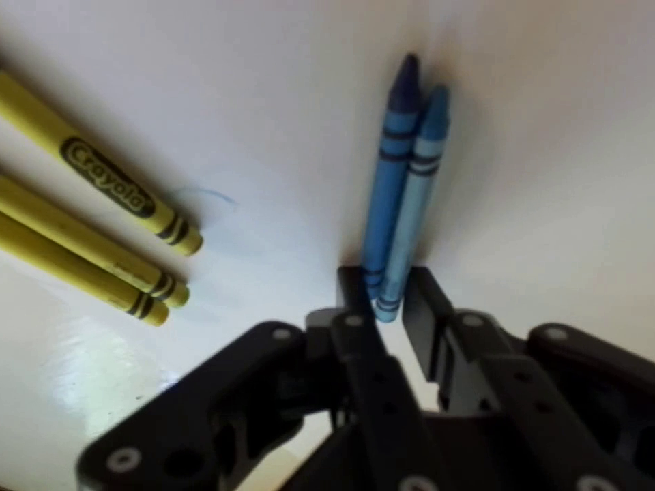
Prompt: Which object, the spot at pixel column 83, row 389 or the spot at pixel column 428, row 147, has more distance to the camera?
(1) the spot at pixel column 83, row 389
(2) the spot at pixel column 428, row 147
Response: (1) the spot at pixel column 83, row 389

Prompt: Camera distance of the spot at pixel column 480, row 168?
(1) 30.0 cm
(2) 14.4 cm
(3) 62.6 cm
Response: (2) 14.4 cm

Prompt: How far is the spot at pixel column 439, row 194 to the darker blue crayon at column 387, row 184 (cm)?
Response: 2.3 cm

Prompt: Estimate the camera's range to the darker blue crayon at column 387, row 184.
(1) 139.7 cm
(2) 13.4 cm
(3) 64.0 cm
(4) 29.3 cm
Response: (2) 13.4 cm

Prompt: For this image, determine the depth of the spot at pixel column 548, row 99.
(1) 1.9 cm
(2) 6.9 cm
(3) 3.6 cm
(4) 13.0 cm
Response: (4) 13.0 cm

